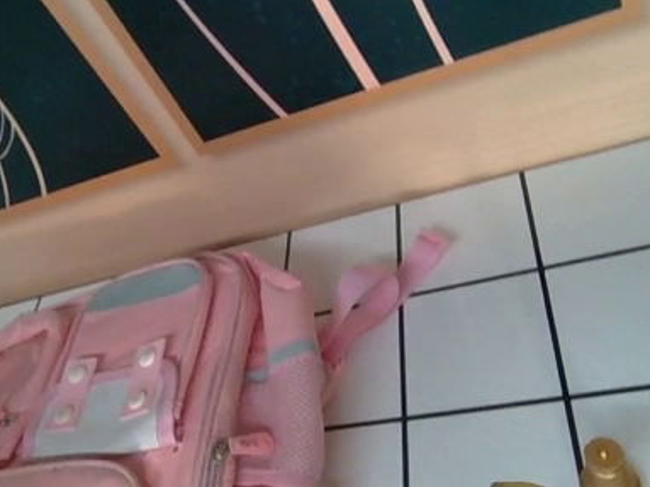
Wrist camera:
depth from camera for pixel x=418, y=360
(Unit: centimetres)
47 centimetres.
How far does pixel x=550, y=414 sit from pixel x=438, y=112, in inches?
9 inches.
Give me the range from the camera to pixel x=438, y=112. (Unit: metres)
0.51 metres.
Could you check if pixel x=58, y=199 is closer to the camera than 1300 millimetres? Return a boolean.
True
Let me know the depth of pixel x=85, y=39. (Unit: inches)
19 inches.
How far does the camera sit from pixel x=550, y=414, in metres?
0.41 metres.
